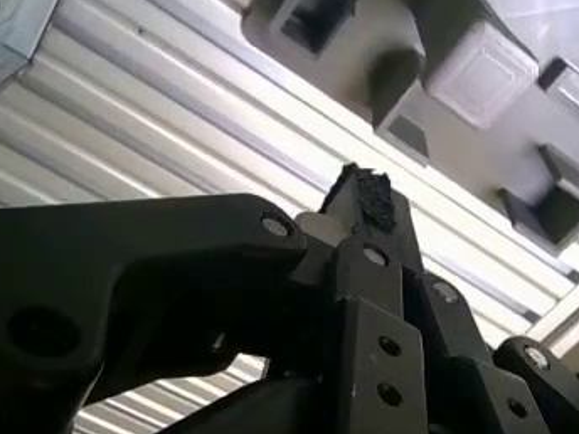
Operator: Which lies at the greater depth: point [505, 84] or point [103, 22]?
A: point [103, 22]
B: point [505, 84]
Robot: A: point [103, 22]
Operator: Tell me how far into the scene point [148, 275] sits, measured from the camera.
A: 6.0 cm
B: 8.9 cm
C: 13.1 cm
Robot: B: 8.9 cm
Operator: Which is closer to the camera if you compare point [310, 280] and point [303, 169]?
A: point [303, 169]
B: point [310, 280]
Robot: B: point [310, 280]
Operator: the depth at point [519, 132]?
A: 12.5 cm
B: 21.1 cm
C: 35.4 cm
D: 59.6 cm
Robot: C: 35.4 cm
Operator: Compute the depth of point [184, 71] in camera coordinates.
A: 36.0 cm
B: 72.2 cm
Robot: A: 36.0 cm
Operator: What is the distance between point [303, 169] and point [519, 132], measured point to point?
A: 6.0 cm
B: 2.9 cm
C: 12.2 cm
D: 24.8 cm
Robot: C: 12.2 cm
